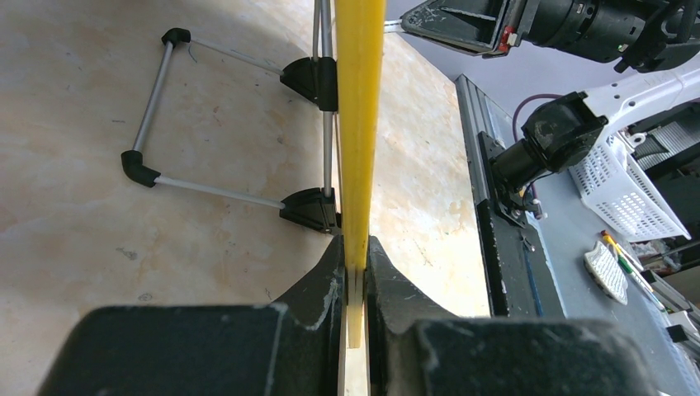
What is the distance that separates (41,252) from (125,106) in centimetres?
11.2

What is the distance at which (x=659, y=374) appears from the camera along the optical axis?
1.755 ft

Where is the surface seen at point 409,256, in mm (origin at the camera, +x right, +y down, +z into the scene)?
(50, 55, 331)

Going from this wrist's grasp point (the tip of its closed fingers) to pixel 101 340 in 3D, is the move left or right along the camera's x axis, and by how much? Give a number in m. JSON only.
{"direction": "left", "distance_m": 0.023}

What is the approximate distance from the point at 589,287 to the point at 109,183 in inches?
25.36

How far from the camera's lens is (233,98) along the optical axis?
0.30 meters

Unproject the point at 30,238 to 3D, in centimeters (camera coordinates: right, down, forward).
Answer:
(-15.3, 1.9, 16.6)

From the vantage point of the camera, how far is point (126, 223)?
196 mm

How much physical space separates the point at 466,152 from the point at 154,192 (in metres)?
0.49

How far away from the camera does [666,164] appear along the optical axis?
488.2 cm

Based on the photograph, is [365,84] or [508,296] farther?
[508,296]

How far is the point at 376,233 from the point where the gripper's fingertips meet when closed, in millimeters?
172

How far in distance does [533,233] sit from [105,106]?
0.53 meters

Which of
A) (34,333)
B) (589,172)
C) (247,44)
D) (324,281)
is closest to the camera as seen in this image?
(324,281)

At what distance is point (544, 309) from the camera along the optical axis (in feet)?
1.39

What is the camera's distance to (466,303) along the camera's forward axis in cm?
34.5

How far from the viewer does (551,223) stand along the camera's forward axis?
2.017ft

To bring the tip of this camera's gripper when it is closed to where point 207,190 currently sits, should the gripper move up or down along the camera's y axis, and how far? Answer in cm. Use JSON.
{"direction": "up", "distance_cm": 2.4}

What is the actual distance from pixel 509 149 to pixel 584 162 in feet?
1.43

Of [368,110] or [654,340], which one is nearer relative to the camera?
[368,110]

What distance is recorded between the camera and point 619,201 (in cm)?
81.2

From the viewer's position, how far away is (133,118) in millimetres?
234

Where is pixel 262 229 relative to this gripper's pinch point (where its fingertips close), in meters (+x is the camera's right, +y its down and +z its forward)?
(-0.065, 0.003, 0.099)

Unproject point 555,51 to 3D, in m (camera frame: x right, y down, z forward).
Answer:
(0.410, -0.302, 0.726)

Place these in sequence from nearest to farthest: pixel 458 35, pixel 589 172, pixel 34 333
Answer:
pixel 34 333, pixel 458 35, pixel 589 172

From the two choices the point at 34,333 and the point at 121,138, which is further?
the point at 121,138

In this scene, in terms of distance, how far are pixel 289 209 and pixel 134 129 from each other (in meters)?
0.11
